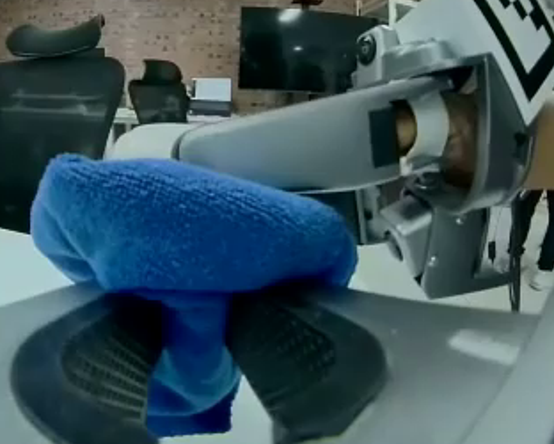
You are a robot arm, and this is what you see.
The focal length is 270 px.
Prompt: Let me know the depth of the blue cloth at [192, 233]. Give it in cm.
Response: About 7.8 cm from the camera.

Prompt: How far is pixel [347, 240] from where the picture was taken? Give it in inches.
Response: 3.9 in, roughly.

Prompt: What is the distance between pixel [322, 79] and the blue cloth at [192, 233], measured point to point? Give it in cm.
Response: Looks like 254.6 cm.

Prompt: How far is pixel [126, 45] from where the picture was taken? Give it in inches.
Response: I'd estimate 77.6 in.

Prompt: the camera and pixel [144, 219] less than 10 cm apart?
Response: Yes.

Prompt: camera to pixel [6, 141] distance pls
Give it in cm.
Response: That's 51.0 cm.

